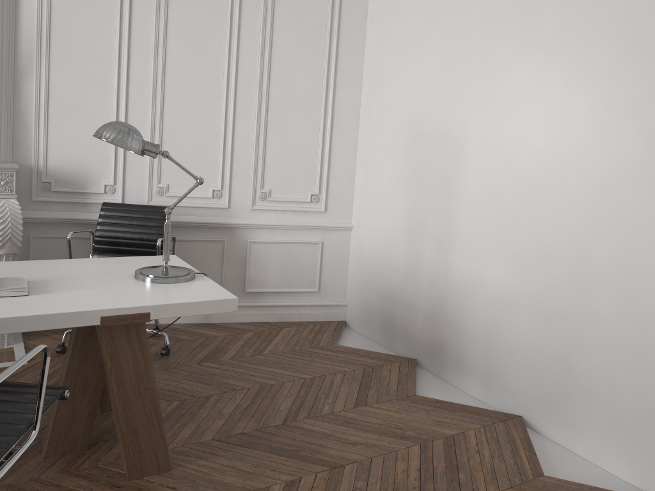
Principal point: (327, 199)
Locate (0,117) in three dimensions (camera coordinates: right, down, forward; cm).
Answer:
(-217, -54, 375)

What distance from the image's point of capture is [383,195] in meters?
4.21

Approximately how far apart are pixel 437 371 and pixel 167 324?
1991 mm

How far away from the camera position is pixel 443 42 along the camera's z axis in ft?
12.1

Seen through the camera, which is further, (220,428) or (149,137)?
(149,137)

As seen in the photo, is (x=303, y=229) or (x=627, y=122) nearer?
(x=627, y=122)

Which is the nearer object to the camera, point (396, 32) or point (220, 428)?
point (220, 428)

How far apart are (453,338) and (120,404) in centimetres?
210

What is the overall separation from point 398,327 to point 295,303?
2.91 ft

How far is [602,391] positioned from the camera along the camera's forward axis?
8.92 feet

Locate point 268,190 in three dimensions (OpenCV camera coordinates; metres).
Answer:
(-0.45, -0.07, 4.35)

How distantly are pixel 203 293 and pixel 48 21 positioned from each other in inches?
100

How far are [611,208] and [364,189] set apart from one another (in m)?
2.03

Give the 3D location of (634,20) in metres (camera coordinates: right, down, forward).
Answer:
(1.42, -0.83, 2.61)

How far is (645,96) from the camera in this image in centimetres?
256

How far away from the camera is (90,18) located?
3.89 m

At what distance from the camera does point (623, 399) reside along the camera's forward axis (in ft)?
8.63

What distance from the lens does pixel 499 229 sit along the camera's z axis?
10.7ft

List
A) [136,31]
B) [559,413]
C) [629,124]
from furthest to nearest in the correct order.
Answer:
[136,31] > [559,413] > [629,124]

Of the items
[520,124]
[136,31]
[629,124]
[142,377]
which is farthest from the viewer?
[136,31]

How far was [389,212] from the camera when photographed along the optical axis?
4146 mm

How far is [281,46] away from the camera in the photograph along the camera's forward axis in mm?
4263

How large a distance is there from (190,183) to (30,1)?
160cm
